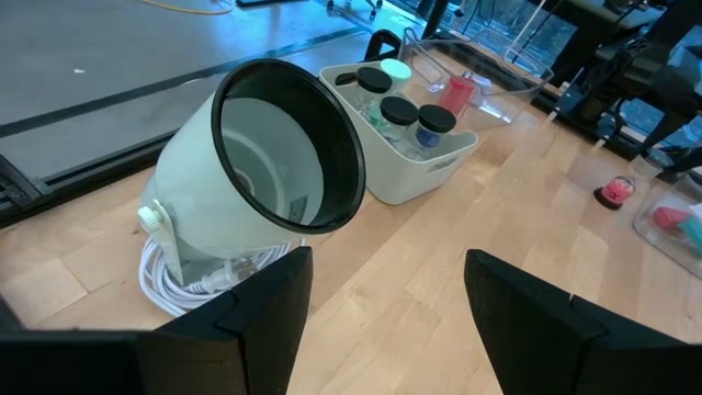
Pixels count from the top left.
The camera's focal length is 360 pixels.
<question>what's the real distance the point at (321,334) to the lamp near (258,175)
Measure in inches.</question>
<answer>5.9 inches</answer>
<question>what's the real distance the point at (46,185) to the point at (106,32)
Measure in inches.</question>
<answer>85.2 inches</answer>
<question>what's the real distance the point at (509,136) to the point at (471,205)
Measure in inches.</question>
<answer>9.3 inches</answer>
